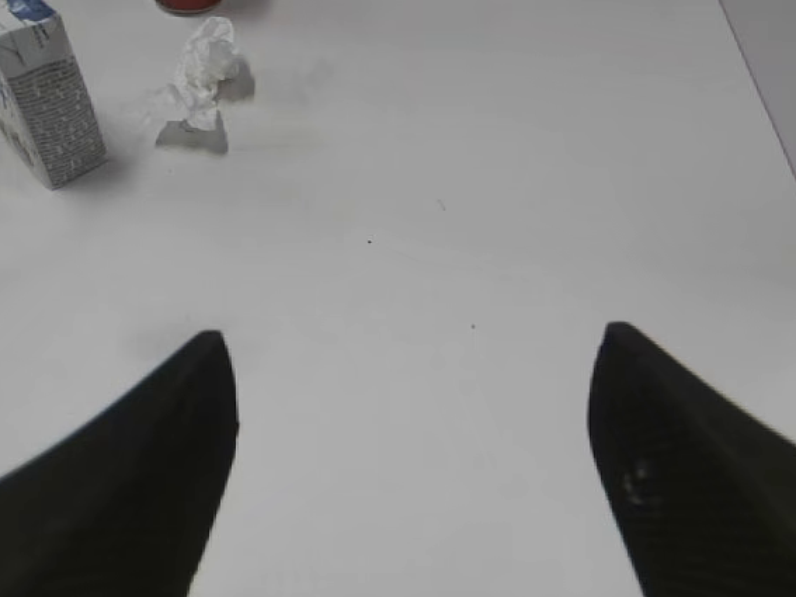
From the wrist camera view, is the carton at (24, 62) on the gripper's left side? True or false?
True.
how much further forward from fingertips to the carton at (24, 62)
About 25.5 centimeters.
